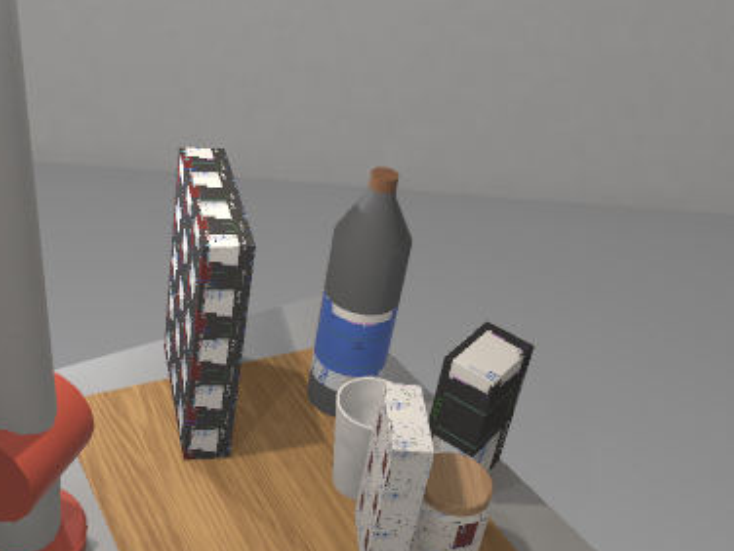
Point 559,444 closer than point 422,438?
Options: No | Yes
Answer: No
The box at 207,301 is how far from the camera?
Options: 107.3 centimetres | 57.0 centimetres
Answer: 107.3 centimetres
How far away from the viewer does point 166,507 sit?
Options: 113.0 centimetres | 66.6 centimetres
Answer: 113.0 centimetres
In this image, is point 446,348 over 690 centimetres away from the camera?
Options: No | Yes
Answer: No
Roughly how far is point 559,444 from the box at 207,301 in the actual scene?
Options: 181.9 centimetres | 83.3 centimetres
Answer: 181.9 centimetres
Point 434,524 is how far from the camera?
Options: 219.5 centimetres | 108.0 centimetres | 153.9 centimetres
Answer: 108.0 centimetres
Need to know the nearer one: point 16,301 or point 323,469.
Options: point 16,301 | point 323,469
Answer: point 16,301
